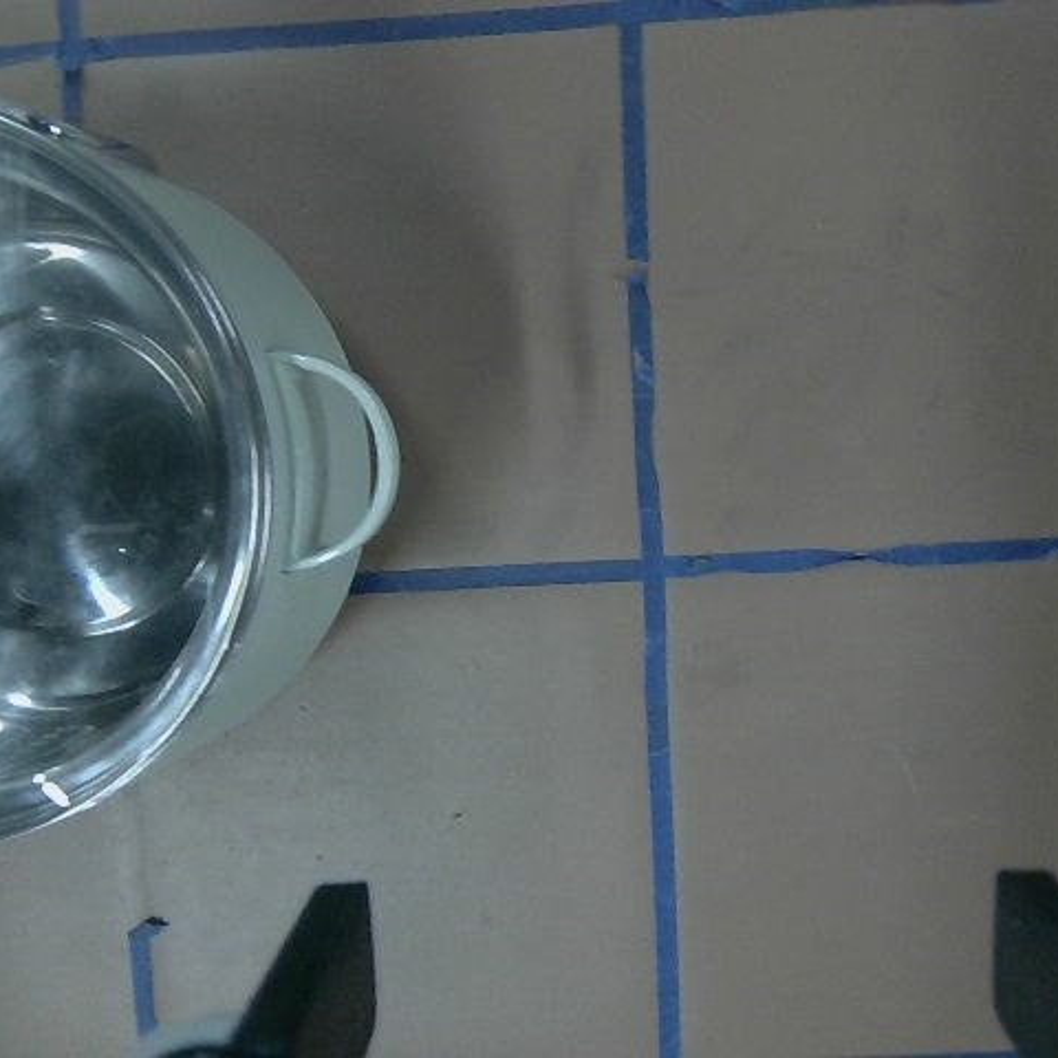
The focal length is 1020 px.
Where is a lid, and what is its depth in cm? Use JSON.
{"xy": [78, 483], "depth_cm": 41.2}
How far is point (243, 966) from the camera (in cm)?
47.1
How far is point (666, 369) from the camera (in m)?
0.44
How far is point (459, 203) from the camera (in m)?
0.44
